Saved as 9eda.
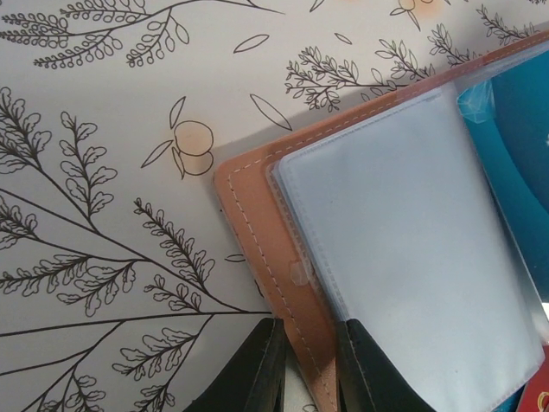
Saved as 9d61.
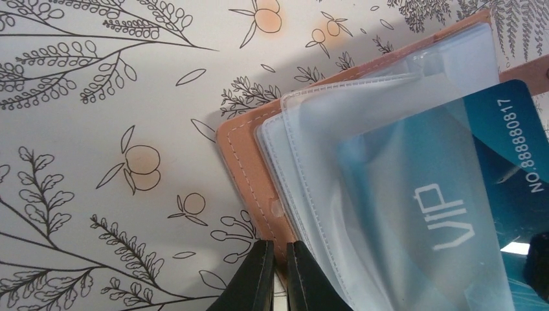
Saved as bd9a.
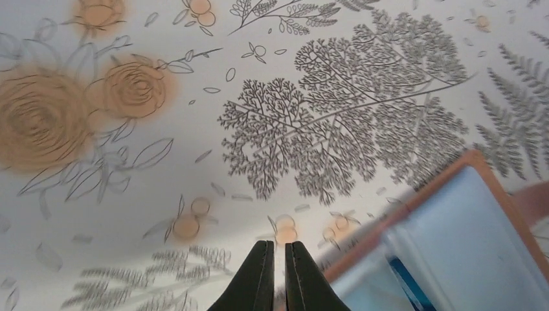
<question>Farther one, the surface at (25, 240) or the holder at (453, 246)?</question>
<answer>The holder at (453, 246).</answer>
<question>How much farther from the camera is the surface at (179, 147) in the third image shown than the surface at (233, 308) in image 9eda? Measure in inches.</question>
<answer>1.3 inches.</answer>
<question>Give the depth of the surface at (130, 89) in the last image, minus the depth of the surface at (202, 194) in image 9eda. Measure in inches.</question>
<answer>1.3 inches.</answer>
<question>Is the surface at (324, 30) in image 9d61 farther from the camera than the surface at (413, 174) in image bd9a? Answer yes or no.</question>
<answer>No.</answer>
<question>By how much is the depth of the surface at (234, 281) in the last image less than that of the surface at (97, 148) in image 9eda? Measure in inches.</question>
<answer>0.9 inches.</answer>
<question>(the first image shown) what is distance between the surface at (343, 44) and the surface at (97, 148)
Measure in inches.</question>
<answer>About 2.8 inches.</answer>
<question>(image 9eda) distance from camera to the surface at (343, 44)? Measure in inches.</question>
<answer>About 4.2 inches.</answer>
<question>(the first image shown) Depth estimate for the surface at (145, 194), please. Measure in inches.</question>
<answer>About 3.6 inches.</answer>
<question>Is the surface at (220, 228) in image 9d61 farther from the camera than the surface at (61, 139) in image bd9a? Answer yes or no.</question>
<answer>No.</answer>
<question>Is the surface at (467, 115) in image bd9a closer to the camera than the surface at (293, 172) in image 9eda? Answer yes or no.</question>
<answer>No.</answer>
